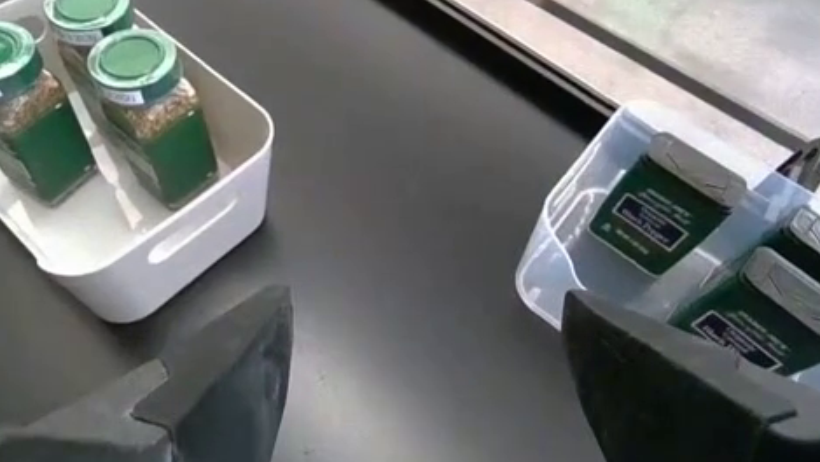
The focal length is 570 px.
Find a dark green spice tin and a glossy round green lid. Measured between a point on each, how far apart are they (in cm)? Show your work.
Dark green spice tin: pixel (675, 195), depth ≈ 32.7 cm
Glossy round green lid: pixel (132, 62), depth ≈ 29.1 cm
Gap in the image plane ≈ 30.7 cm
Depth gap = 32.7 - 29.1 = 3.6 cm
Straight-line distance = √(gap in the image plane² + depth gap²) = √(30.7² + 3.6²) = 30.9 cm
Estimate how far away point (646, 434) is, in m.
0.079
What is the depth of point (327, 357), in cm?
33.4
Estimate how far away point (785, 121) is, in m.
1.702
